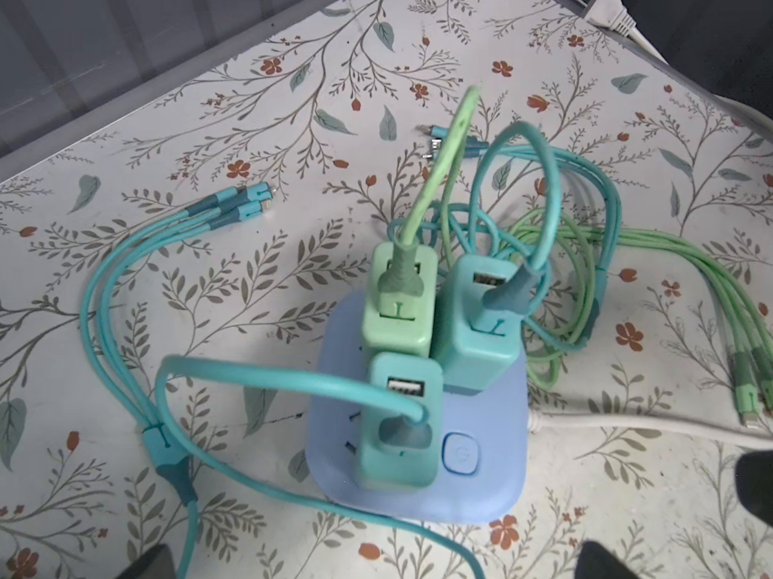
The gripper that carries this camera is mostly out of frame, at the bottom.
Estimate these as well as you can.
> Please tell me if, in the camera image, the end effector must shift up or down to be aimed at the plug @ (399, 295). Format: JSON
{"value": "up"}
> Forward distance along the tool axis, fingertips to the blue socket block @ (399, 451)? In inches, please. Format: JSON
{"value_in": 1.4}
> Report the horizontal and vertical correction that brings the gripper in line with the blue socket block @ (399, 451). In inches, please. Format: JSON Positive means right and up.
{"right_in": 0.4, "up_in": 0.0}
> left or right of the jaws: the plug @ (399, 295)
Format: JSON
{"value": "right"}
> By how much should the gripper move forward to bring its tips level with the plug @ (399, 295)? In inches, please. Format: JSON
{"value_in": 2.5}
